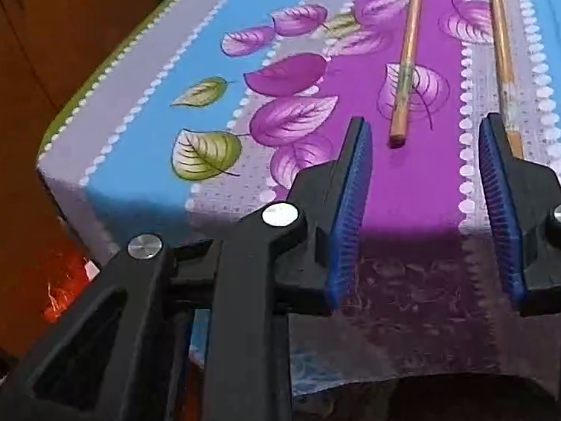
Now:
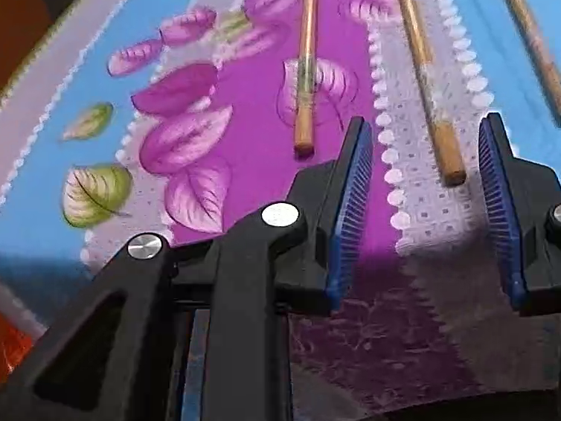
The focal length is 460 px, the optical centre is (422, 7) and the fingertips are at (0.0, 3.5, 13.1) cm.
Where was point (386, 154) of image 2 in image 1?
[464, 152]
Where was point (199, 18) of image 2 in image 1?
[311, 13]
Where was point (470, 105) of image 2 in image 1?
[538, 122]
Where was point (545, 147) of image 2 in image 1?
out of view
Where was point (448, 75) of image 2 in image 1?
[524, 94]
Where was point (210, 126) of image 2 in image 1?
[316, 111]
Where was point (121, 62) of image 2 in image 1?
[235, 44]
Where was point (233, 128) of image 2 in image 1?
[337, 114]
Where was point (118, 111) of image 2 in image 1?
[231, 87]
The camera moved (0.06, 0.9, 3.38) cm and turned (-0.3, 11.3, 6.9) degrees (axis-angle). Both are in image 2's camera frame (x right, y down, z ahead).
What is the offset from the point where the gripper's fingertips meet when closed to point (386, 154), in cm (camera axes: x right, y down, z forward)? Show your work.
Match in image 1: (464, 152)
Lens distortion: small
Corrected for the turn = (464, 152) rotated by (0.3, -11.3, -6.9) degrees = (390, 148)
Disparity in y = 148 - 154 = -6 px, too small to triangulate
Estimated depth ≈ 14.7 cm
Right of the camera ≈ -1.2 cm
Down from the camera ≈ 4.9 cm
From the fingertips = (right, down, depth) - fingertips = (-1.2, 4.9, 14.7) - (0.0, 3.5, 13.1) = (-1.2, 1.4, 1.6) cm
Between the fingers? maybe
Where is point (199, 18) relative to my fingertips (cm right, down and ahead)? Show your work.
Match in image 1: (311, 13)
Lens distortion: large, but it has little effect on this depth
Corrected for the turn = (311, 13) rotated by (0.3, -11.3, -6.9) degrees = (211, 31)
Disparity in y = 31 - 18 = 13 px
Pixels from centre = 31 - 7 = 24 px
Depth = (focal length · move down - pixels from centre · move ahead) / disparity = (460 · 0.9 - 24 · 3.38) / 13 = (414 - 81.12) / 13 = 332.88 / 13 = 25.6 cm
Right of the camera ≈ -13.6 cm
Down from the camera ≈ 0.6 cm
From the fingertips = (right, down, depth) - fingertips = (-13.6, 0.6, 25.6) - (0.0, 3.5, 13.1) = (-13.6, -2.9, 12.5) cm
Between the fingers? no
